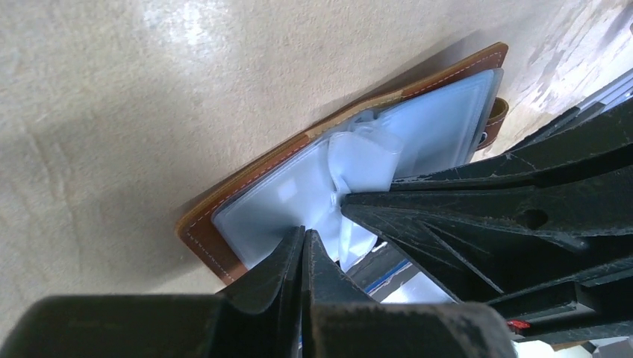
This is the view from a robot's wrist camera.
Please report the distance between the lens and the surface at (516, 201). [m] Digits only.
0.118
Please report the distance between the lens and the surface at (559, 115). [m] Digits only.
0.354
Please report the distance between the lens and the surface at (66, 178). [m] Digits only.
0.079
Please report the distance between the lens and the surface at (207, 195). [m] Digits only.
0.111
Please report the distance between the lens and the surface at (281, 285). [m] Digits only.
0.082
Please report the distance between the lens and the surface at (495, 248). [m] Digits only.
0.140
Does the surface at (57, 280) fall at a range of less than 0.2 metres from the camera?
yep
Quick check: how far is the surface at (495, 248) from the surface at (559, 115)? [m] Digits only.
0.304
